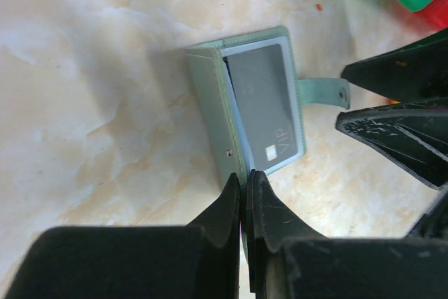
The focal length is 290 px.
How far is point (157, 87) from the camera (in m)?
0.171
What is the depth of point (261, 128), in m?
0.210
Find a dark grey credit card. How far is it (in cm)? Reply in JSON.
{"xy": [255, 66], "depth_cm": 20.2}
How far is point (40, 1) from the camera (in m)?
0.134
